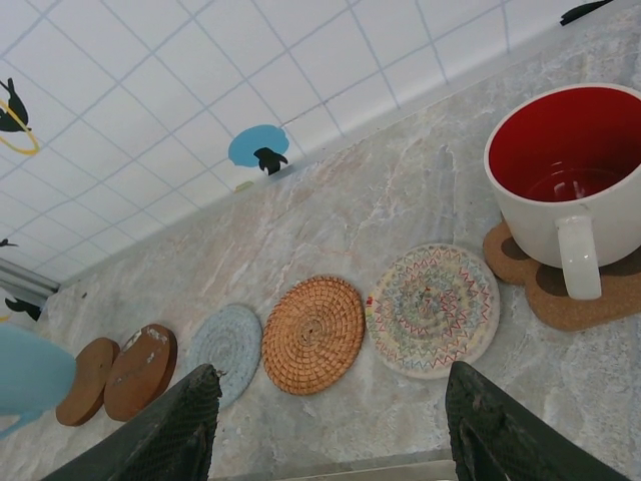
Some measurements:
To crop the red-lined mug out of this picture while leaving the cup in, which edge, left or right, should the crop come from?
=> right
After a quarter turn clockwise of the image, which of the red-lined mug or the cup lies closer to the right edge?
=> the red-lined mug
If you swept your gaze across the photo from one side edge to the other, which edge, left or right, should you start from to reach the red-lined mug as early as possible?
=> right
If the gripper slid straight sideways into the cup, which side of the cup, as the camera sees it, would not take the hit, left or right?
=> left
